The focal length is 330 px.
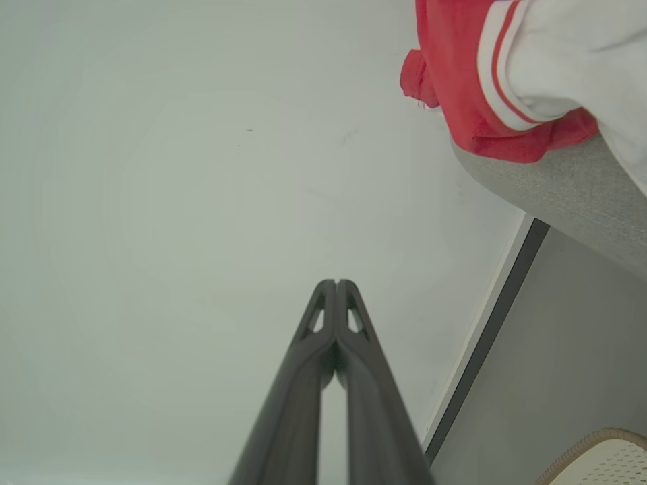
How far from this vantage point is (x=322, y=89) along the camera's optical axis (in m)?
0.532

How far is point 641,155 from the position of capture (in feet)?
0.401

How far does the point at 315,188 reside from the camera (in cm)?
58.7

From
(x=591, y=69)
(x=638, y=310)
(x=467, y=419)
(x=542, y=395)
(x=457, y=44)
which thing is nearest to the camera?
(x=591, y=69)

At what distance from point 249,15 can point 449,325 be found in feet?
2.211

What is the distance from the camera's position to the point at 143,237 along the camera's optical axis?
61.2cm

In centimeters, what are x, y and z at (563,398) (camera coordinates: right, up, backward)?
(42.6, -27.7, -53.1)

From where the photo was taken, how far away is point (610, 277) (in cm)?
49.3

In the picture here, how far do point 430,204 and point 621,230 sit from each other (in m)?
0.430

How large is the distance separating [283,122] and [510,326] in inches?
25.18

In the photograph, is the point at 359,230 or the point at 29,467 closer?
the point at 359,230

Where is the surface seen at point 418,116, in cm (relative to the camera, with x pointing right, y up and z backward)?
(15.5, 20.8, -54.8)

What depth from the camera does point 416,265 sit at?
2.128ft

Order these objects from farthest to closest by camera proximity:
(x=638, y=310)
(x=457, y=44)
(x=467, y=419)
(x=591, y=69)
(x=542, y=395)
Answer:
(x=467, y=419) > (x=542, y=395) > (x=638, y=310) > (x=457, y=44) > (x=591, y=69)

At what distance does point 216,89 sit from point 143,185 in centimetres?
20.8

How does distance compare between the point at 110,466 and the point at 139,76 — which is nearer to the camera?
the point at 139,76

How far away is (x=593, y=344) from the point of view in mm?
498

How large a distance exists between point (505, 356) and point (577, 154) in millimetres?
647

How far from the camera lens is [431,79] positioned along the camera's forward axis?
22.3 centimetres

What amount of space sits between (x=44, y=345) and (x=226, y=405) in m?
0.412

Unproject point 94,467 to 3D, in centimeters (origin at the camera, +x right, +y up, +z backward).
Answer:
(-62.8, -61.2, -83.8)

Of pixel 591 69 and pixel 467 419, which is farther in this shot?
pixel 467 419

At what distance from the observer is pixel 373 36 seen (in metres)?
0.507
